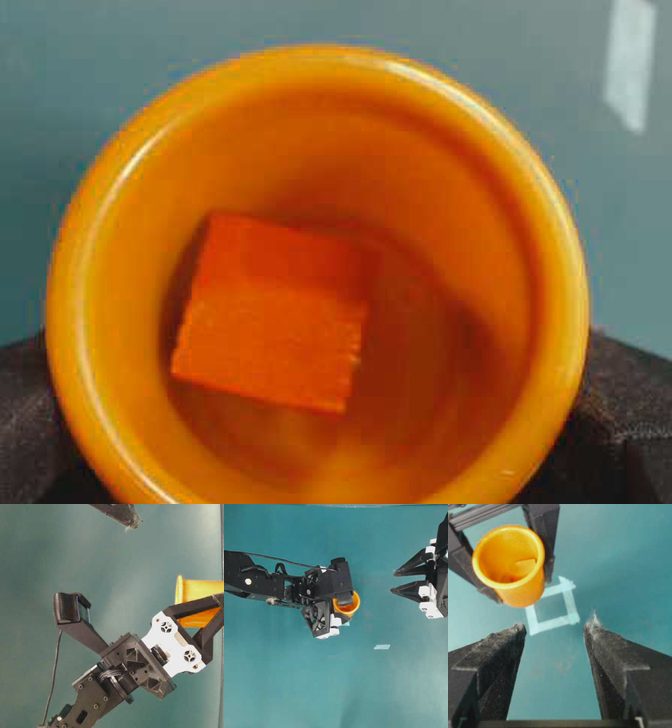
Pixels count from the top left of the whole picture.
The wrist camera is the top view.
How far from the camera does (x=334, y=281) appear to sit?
0.129 metres

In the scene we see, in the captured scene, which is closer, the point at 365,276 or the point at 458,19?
the point at 365,276

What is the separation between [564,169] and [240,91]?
0.140 m

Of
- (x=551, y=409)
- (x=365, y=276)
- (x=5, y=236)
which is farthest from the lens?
(x=5, y=236)

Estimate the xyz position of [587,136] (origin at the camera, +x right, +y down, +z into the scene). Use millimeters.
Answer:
(62, -28, 238)

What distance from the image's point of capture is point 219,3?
233 mm

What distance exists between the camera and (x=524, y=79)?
23.8cm

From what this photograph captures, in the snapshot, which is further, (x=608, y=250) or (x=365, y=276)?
(x=608, y=250)

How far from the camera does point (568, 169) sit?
237mm

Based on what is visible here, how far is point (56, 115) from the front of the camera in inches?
8.87

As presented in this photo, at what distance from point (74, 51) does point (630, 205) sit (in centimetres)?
13.9

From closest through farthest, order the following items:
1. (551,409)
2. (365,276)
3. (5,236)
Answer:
(551,409) < (365,276) < (5,236)

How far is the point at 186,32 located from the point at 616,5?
4.23 inches

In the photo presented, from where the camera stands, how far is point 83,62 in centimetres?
22.7

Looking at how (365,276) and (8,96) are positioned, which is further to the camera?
(8,96)

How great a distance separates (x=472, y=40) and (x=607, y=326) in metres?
0.078

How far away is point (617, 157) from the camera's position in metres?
0.239

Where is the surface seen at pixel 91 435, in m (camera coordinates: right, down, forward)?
(-0.027, 0.020, 0.105)

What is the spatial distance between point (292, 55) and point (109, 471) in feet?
0.171

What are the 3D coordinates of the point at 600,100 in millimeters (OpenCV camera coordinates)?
(65, -38, 240)

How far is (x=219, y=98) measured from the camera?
0.372 ft

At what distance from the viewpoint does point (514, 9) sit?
240 millimetres
